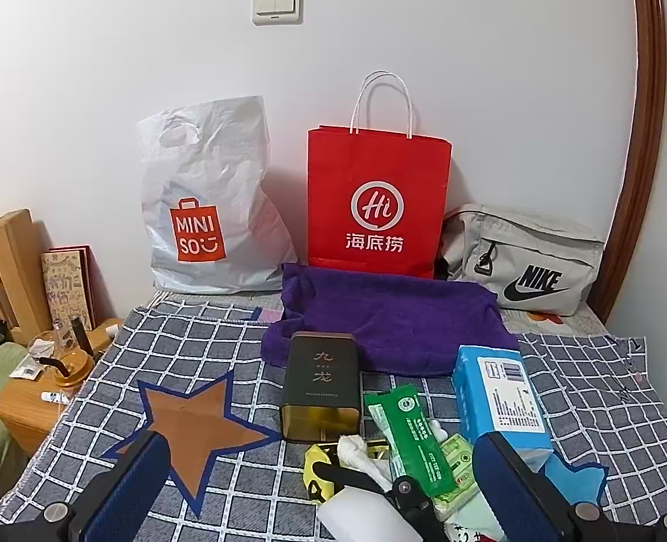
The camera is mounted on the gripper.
the red bag seen at 379,205 depth - 58 cm
point 402,122 depth - 63 cm
point 396,163 depth - 55 cm
point 226,96 depth - 61 cm
point 322,156 depth - 55 cm
